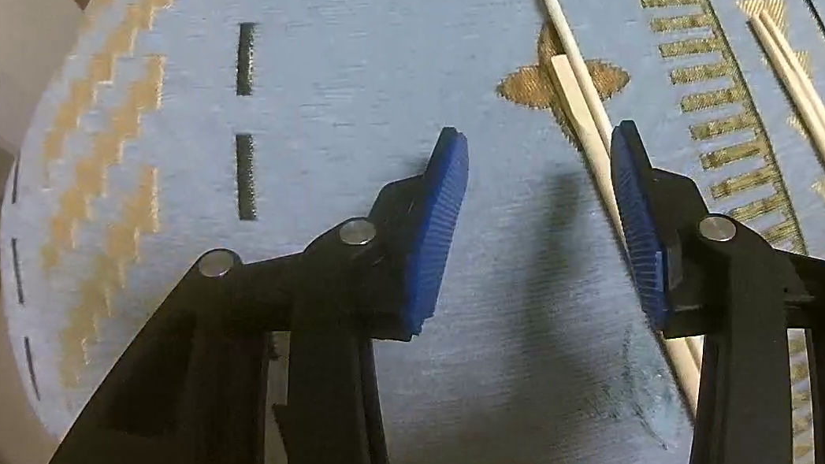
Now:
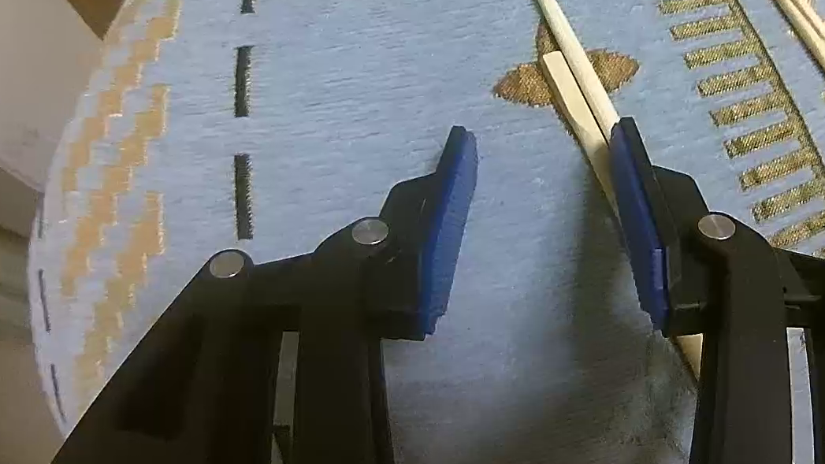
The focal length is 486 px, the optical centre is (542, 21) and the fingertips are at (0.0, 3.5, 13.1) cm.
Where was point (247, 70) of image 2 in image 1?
[250, 48]
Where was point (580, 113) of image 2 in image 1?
[582, 115]
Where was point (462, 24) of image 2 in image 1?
[468, 21]
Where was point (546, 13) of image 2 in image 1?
[553, 18]
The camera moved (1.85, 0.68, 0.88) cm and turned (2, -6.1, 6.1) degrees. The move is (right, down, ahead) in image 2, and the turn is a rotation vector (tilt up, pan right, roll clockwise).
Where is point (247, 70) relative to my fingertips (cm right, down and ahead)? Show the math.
Same point in image 1: (250, 48)
Lens distortion: noticeable, but triangulation still works here
Corrected for the turn = (250, 48) rotated by (-2, 6.1, -6.1) degrees = (321, 90)
Parallax in x = 321 - 247 = 74 px
Pixels from centre = 321 - 542 = -221 px
Depth = (focal length · move right - pixels from centre · move ahead) / parallax = (486 · 1.85 - (-221) · 0.88) / 74 = (899.1 - (-194.48)) / 74 = 1093.58 / 74 = 14.8 cm
Right of the camera ≈ -10.4 cm
Down from the camera ≈ 1.7 cm
From the fingertips = (right, down, depth) - fingertips = (-10.4, 1.7, 14.8) - (0.0, 3.5, 13.1) = (-10.4, -1.8, 1.7) cm
Would the fingertips close on that exact spot? no
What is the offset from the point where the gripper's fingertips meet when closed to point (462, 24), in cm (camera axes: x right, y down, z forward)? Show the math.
Same point in image 1: (468, 21)
Lens distortion: small
Corrected for the turn = (468, 21) rotated by (-2, 6.1, -6.1) degrees = (521, 43)
Parallax in x = 521 - 462 = 59 px
Pixels from centre = 521 - 542 = -21 px
Depth = (focal length · move right - pixels from centre · move ahead) / parallax = (486 · 1.85 - (-21) · 0.88) / 59 = (899.1 - (-18.48)) / 59 = 917.58 / 59 = 15.6 cm
Right of the camera = (x - centre x) · depth / focal length = (462 - 542) · 15.6 / 486 = -2.6 cm
Down from the camera = (y - centre y) · depth / focal length = (24 - 21) · 15.6 / 486 = 0.1 cm
From the fingertips = (right, down, depth) - fingertips = (-2.6, 0.1, 15.6) - (0.0, 3.5, 13.1) = (-2.6, -3.4, 2.5) cm
Would the fingertips close on that exact spot? no
